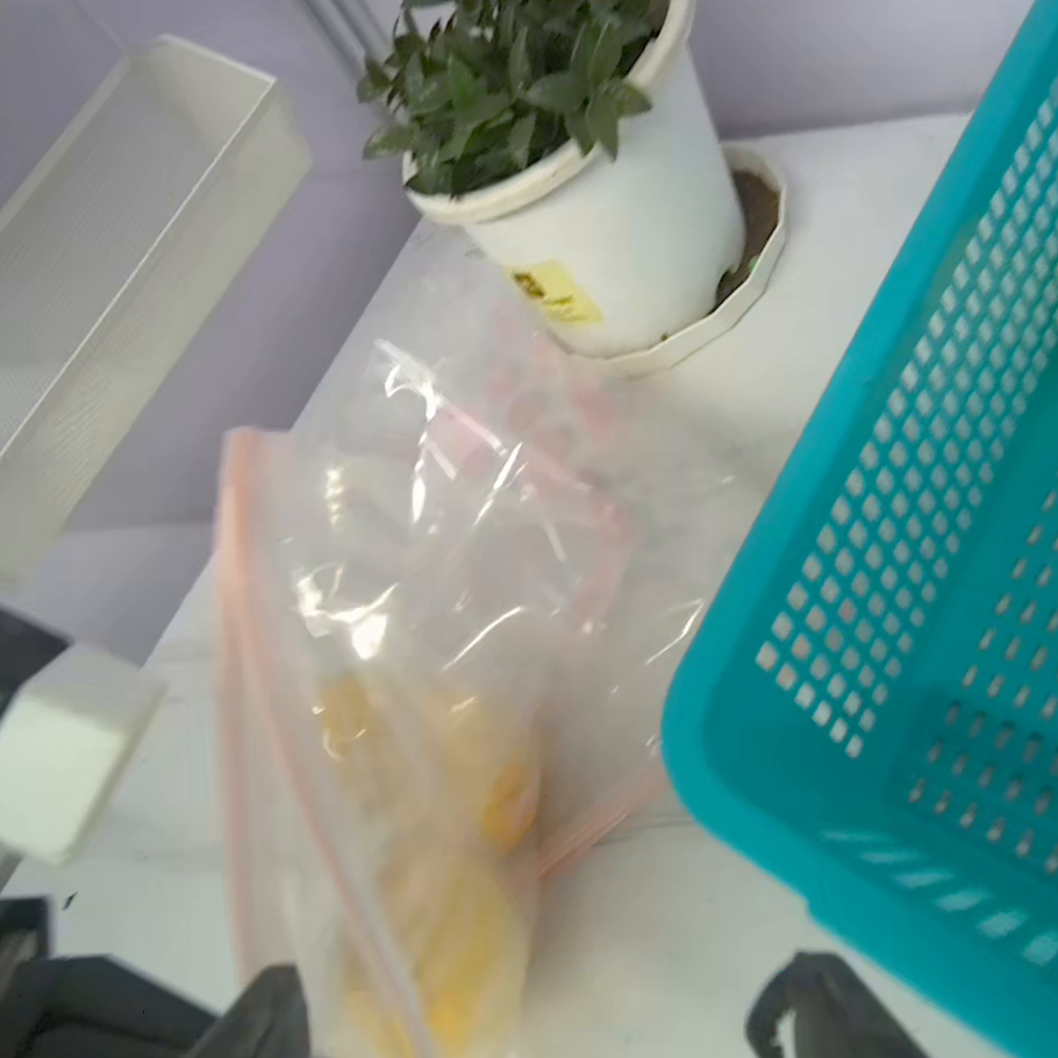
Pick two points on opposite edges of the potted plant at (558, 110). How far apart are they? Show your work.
True size ≈ 16.4 cm
Edges: (367, 153), (698, 79)
Apparent size = sqrt((698 - 367)^2 + (153 - 79)^2) = 339 px
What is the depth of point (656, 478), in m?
0.425
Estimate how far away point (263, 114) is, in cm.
47.2
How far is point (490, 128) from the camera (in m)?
0.342
